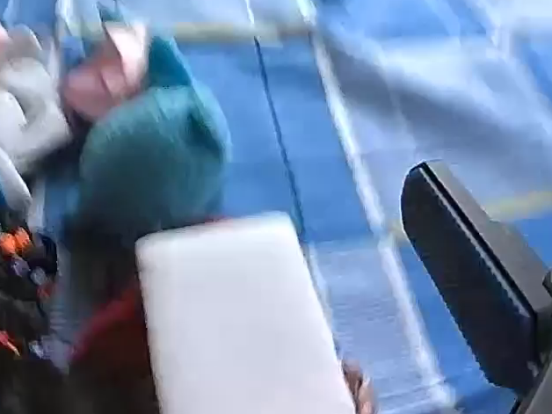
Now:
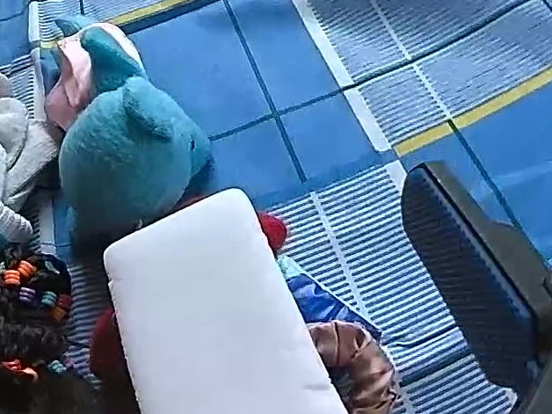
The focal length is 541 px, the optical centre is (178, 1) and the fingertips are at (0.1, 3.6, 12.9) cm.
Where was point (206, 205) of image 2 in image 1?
[249, 221]
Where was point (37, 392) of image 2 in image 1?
[15, 371]
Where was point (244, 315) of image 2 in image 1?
[279, 333]
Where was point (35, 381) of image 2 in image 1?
[16, 358]
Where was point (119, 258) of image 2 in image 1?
[157, 252]
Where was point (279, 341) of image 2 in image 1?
[311, 364]
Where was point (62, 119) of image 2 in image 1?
[89, 102]
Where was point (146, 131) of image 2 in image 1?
[204, 139]
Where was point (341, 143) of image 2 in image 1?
[343, 209]
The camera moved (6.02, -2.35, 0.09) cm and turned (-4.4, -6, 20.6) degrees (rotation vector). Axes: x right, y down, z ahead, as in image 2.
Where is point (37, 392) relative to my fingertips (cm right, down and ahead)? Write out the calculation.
In image 1: (15, 371)
Lens distortion: too large to triangulate
Depth by eye ≈ 16.2 cm
Right of the camera ≈ -5.4 cm
Down from the camera ≈ 14.9 cm
From the fingertips = (right, down, depth) - fingertips = (-5.4, 14.9, 16.2) - (0.1, 3.6, 12.9) = (-5.5, 11.3, 3.3) cm
Between the fingers? no
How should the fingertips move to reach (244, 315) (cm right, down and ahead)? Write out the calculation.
In image 1: (279, 333)
Lens distortion: too large to triangulate
Depth by eye ≈ 14.6 cm
Right of the camera ≈ 2.1 cm
Down from the camera ≈ 9.7 cm
From the fingertips = (right, down, depth) - fingertips = (2.1, 9.7, 14.6) - (0.1, 3.6, 12.9) = (2.0, 6.1, 1.7) cm
Between the fingers? no
